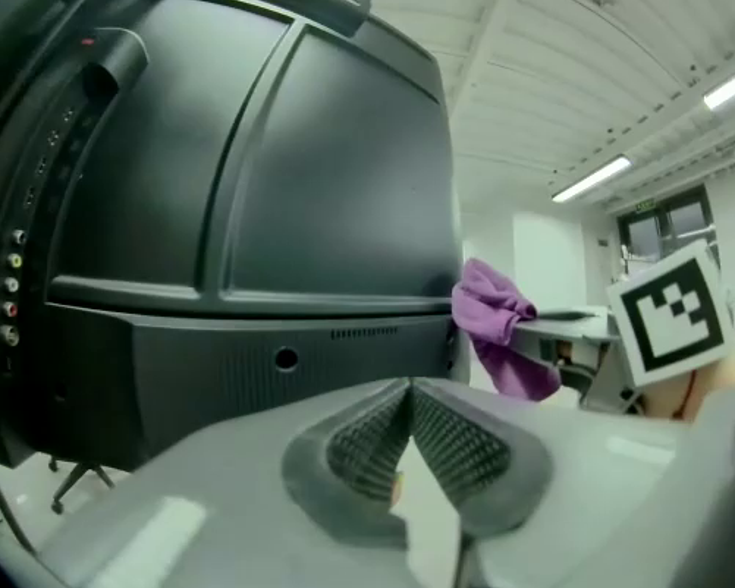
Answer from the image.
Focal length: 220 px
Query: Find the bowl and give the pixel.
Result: There isn't a bowl in this view.
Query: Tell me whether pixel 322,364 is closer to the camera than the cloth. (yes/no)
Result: Yes
